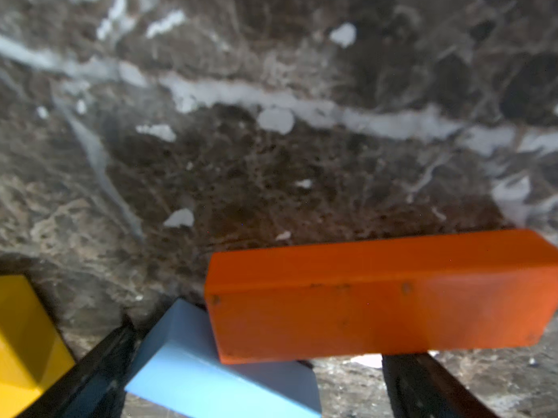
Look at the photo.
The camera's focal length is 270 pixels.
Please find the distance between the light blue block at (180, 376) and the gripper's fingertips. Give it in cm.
2.7
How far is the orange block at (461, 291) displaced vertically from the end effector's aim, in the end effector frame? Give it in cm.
up: 3.7
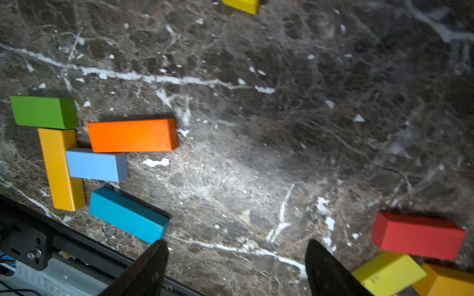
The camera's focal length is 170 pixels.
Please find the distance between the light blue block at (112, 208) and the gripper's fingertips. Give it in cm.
16.7
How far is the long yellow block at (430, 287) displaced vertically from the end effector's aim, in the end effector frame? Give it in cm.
down: 9.4
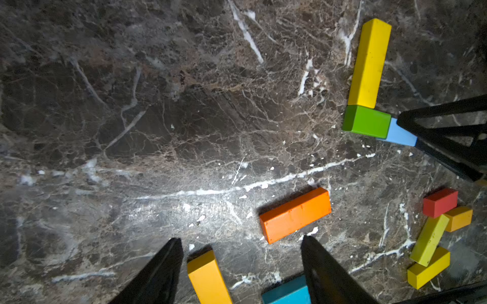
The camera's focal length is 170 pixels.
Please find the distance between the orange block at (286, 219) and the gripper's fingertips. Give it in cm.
11.6
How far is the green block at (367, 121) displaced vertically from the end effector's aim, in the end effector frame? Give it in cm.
up: 2.1
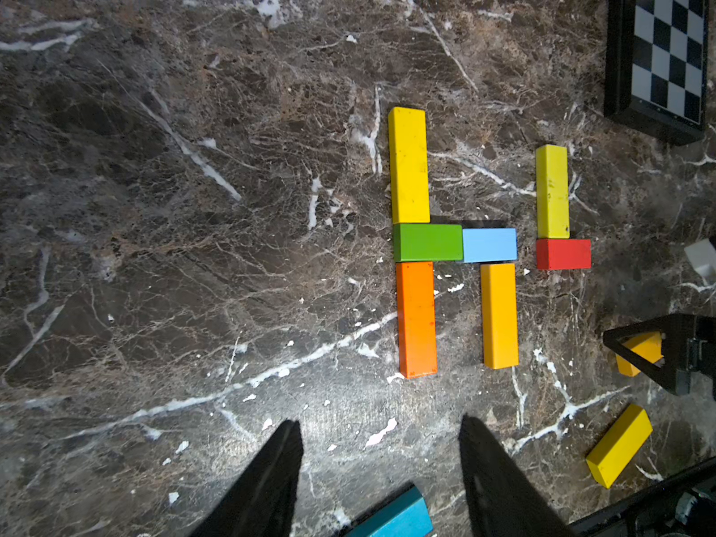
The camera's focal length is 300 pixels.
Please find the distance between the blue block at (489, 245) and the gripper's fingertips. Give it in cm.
21.9
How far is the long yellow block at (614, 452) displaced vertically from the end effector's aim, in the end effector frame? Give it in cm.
down: 23.1
